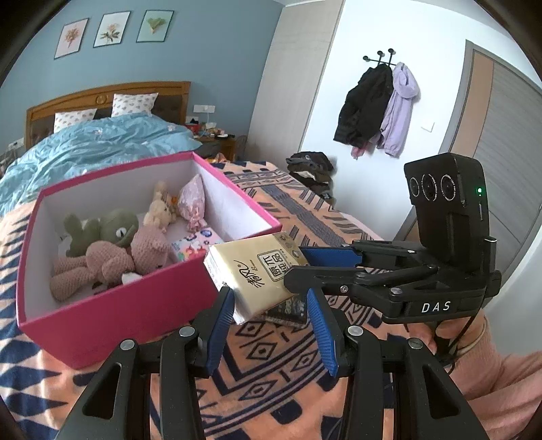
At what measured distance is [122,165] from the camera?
0.25 m

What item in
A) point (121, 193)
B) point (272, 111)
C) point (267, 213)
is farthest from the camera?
point (272, 111)

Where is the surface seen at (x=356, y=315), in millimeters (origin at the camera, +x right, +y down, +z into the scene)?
(128, 117, 286)

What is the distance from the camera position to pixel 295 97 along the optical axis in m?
1.68

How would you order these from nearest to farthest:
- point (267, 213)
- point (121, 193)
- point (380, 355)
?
point (380, 355) → point (267, 213) → point (121, 193)

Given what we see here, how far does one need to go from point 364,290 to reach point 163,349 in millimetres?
104

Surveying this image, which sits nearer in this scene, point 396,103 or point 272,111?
point 396,103

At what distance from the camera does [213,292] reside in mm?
218

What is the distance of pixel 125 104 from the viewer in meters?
1.13

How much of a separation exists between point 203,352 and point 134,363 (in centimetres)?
2.9

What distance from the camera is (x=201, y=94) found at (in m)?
1.70

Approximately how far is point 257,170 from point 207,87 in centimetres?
183.2

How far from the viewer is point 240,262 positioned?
0.429ft

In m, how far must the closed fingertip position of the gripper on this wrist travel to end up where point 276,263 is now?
0.02

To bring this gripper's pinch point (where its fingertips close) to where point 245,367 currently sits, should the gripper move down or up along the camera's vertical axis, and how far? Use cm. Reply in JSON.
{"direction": "down", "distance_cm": 10.6}

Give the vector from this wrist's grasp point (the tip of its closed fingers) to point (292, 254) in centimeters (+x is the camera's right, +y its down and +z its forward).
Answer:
(1.5, -2.3, 2.7)

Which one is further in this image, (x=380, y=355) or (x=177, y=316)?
(x=177, y=316)

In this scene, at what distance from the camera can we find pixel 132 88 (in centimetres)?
118.0

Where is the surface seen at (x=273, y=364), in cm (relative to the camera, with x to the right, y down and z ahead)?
(0.1, 14.2, 20.8)

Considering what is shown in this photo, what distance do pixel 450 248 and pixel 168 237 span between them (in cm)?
35.1

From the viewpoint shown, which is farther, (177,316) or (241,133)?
(241,133)

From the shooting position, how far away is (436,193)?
115 millimetres

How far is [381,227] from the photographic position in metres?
1.45

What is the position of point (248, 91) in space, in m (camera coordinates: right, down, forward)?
(-0.280, -1.695, 1.961)

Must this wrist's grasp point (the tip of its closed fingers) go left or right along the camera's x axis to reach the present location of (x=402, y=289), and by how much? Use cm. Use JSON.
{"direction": "right", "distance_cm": 7.0}

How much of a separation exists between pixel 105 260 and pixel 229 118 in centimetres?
238.2

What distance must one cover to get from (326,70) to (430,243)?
1.94 metres
